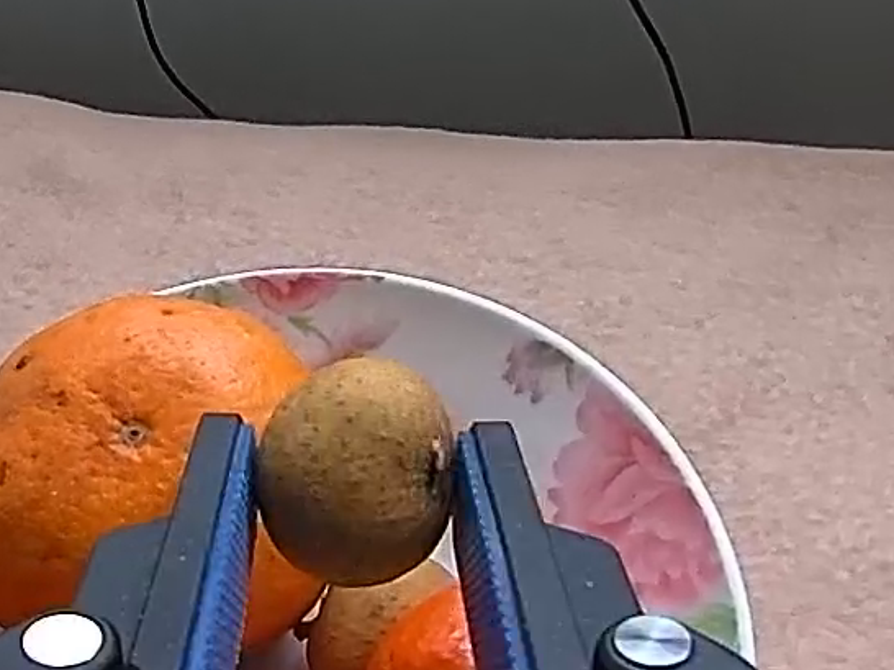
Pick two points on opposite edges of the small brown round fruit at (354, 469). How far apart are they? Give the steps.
Physical span: about 2.7 cm
Edges: (354, 359), (354, 585)
Span in the image = 585 - 359 = 226 px
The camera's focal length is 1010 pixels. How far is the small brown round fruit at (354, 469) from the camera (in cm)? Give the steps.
Depth = focal length * physical span / span in the image = 1010 * 2.7 / 226 = 12.1 cm
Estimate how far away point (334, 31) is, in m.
0.451
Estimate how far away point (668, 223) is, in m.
0.249
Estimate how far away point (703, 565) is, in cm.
15.2
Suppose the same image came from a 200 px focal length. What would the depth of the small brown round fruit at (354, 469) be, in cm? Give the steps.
Depth = focal length * physical span / span in the image = 200 * 2.7 / 226 = 2.4 cm
